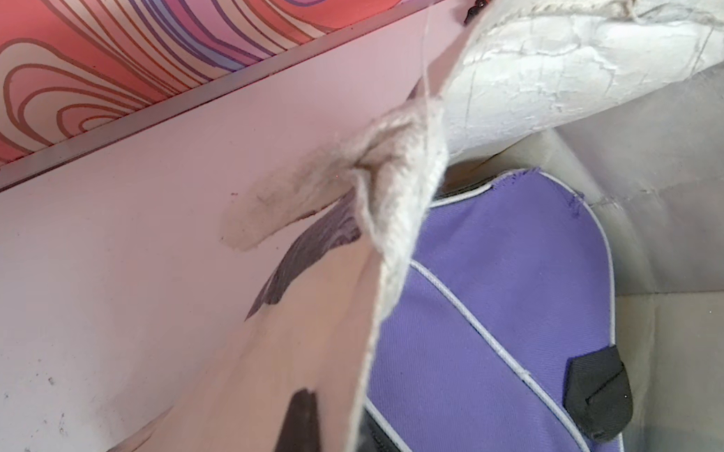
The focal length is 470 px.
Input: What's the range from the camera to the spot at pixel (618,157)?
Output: 32.2 cm
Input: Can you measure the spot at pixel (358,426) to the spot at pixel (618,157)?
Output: 30.2 cm
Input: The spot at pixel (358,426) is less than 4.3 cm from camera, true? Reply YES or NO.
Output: NO
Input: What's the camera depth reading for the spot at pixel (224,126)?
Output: 46.8 cm
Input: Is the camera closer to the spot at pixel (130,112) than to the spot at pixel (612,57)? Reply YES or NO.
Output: NO
